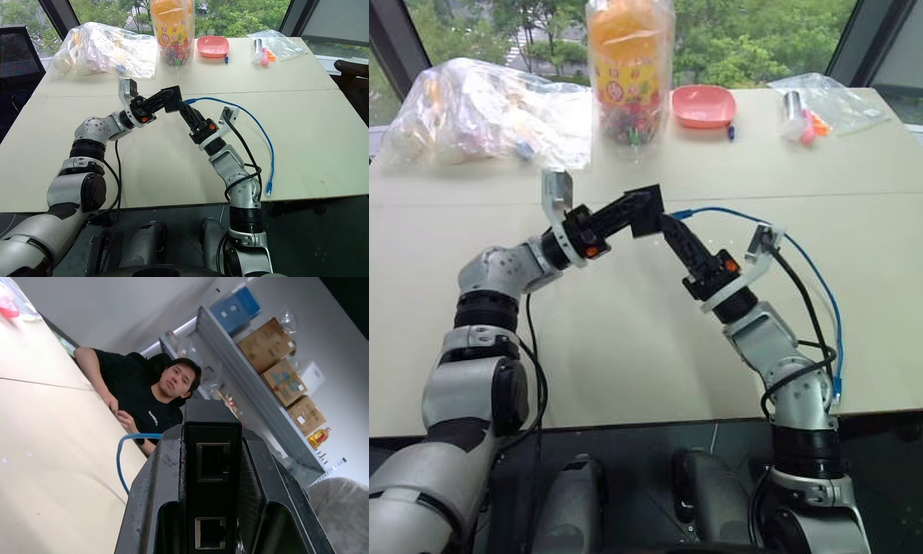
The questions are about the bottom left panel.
For this image, is the camera closer to point <33, 545> or not, when compared with the person @ <147, 394>?
A. No B. Yes
-> B. Yes
Where along the depth axis is point <82, 467>, counting from the camera?
A. 451 mm B. 286 mm
-> B. 286 mm
How far back from the lens is point <18, 309>?
A. 462 mm B. 102 mm C. 217 mm D. 985 mm
-> A. 462 mm
Give me the depth of point <137, 428>.
A. 647 mm B. 1039 mm
-> B. 1039 mm
How much farther away does point <43, 323> sit than point <53, 500>?
A. 624 mm B. 1802 mm C. 367 mm D. 1061 mm
-> C. 367 mm
Find the distance between the person @ <147, 394> and point <43, 323>.
A. 2402 mm B. 1210 mm C. 307 mm D. 609 mm
-> D. 609 mm
